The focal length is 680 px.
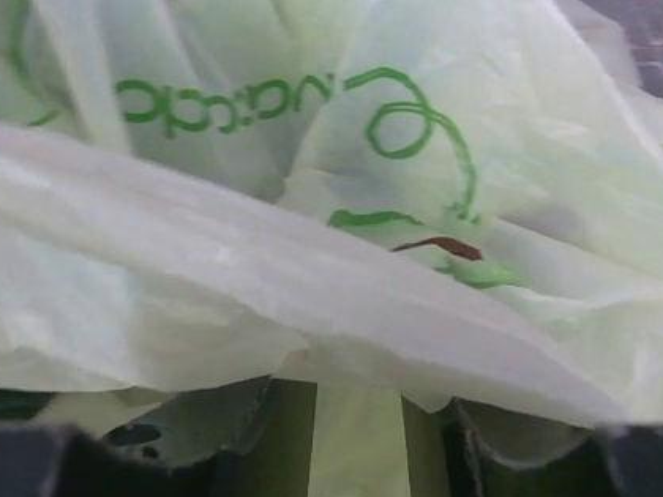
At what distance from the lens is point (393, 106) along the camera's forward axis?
15.5cm

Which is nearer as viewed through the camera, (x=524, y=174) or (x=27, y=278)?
(x=27, y=278)

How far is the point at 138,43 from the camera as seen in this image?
0.16 m

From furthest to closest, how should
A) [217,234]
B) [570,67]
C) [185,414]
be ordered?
1. [570,67]
2. [217,234]
3. [185,414]

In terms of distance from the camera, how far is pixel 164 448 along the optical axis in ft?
0.23

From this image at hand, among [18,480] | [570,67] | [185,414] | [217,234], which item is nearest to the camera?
[18,480]

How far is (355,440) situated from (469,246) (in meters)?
0.05

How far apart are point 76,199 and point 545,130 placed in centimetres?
10.1

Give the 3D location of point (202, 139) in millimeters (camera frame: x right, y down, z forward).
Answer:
(-31, -26, 166)

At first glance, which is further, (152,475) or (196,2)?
(196,2)

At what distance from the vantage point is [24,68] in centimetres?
17.2

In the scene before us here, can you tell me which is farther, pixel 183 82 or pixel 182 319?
pixel 183 82

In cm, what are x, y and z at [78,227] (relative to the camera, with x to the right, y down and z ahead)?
(-4.0, -0.3, 10.9)

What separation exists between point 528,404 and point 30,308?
0.275 feet

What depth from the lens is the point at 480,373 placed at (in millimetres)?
96

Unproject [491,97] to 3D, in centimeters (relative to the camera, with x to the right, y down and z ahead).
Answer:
(3.7, -3.5, 15.3)

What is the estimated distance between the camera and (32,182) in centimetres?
10.8

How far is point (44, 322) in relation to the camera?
0.12 metres

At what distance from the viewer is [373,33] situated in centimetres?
15.6

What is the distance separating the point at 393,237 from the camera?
0.15 meters

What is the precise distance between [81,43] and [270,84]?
0.04 m

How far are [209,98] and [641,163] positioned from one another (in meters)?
0.10
